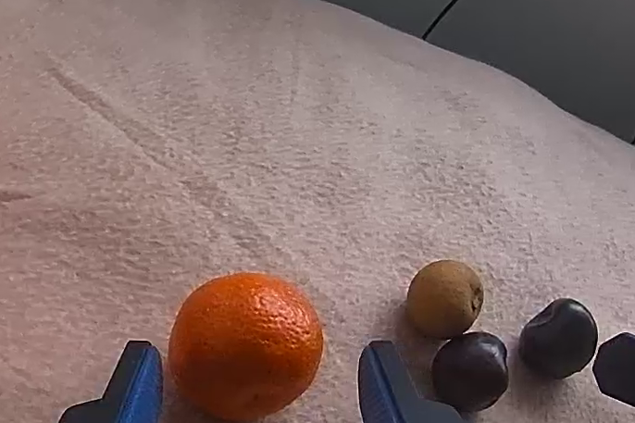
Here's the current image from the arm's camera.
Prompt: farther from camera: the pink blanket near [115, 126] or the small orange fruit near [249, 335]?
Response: The pink blanket

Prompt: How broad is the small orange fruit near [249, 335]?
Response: About 3.5cm

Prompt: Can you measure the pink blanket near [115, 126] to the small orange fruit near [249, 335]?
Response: About 10.6cm

